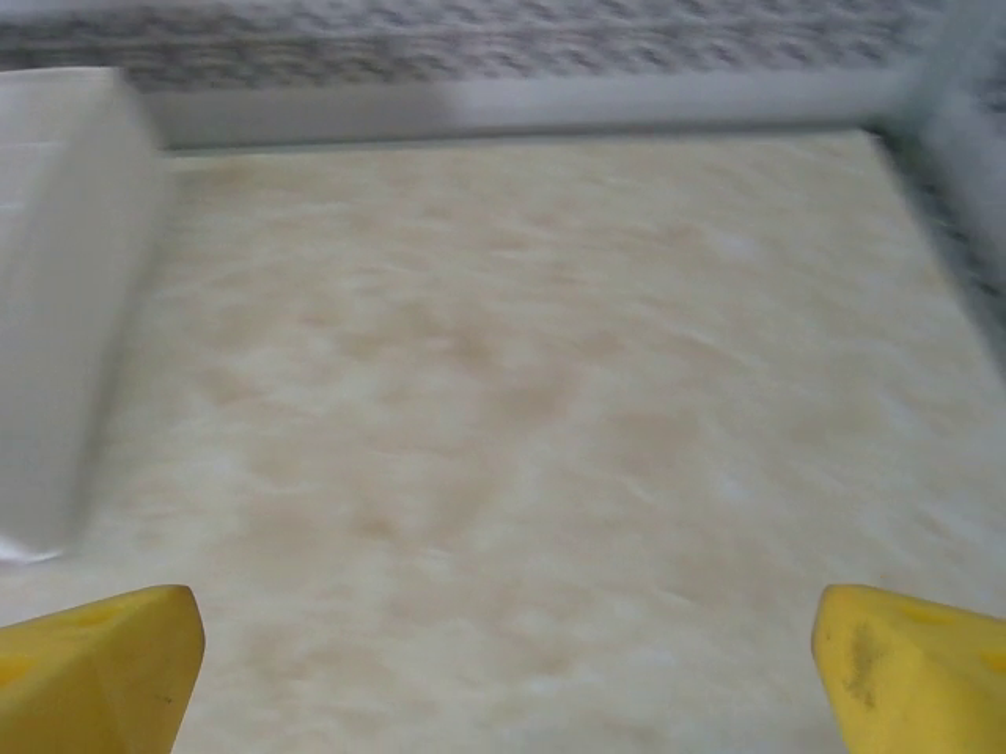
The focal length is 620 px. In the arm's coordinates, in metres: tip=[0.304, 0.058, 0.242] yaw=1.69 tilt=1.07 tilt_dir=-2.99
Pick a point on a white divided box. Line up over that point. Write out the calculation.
White divided box: at (82, 168)
Where the gripper would land: below the image
Error right in the image ≈ -0.277 m
Error up in the image ≈ 0.315 m
Image right, in the arm's axes = (cos(yaw), sin(yaw)) = (cos(1.69), sin(1.69)) = (-0.119, 0.993)
Image up, in the arm's axes = (-sin(yaw), cos(yaw)) = (-0.993, -0.119)
Move = error right × image right + error up × image up = -0.277 × (-0.119, 0.993) + 0.315 × (-0.993, -0.119) = (-0.280, -0.313) m
Goal = tip + move = (0.304, 0.058) + (-0.280, -0.313) = (0.024, -0.255) m
Distance to move = √((-0.280)² + (-0.313)²) = 0.420 m
Lined up to begin with (within 0.02 m)? 0.420 ≥ 0.02, so no
